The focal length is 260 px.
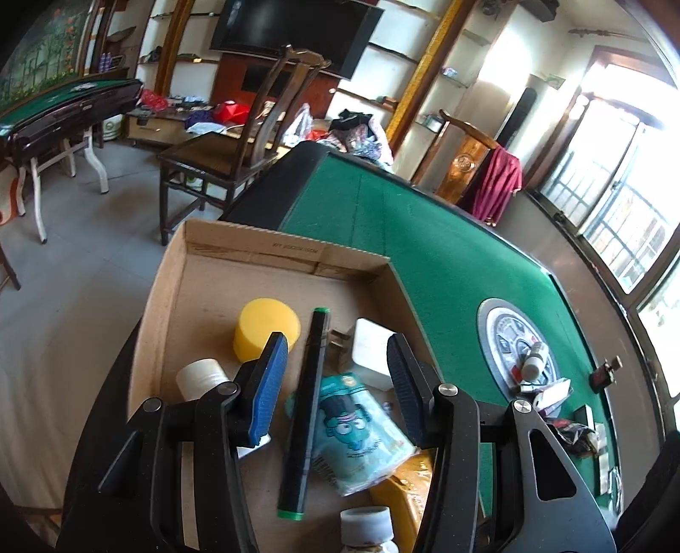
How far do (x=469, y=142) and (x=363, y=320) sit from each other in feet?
4.165

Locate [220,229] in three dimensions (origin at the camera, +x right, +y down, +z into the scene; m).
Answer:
(-0.095, -0.040, 0.198)

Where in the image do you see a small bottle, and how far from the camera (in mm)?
(534, 362), 257 mm

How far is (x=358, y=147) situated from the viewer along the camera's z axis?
1.622 metres

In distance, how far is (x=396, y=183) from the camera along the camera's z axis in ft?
1.869

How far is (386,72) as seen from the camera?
5.102ft

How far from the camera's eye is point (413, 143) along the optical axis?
1.885m

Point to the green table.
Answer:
(446,255)

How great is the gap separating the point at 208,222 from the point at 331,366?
15.1 centimetres

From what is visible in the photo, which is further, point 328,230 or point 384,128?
point 384,128

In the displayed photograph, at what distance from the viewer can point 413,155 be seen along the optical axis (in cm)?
194.6

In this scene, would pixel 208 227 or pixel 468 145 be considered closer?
pixel 208 227

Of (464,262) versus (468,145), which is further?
(468,145)

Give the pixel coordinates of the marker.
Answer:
(306, 409)

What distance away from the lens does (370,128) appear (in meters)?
1.544

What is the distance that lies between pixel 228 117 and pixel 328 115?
2.619 feet

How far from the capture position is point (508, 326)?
343 millimetres

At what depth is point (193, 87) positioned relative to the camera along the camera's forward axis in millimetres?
1678

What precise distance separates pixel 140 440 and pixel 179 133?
2.241 meters

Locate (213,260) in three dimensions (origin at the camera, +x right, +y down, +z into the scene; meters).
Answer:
(-0.107, -0.016, 0.212)
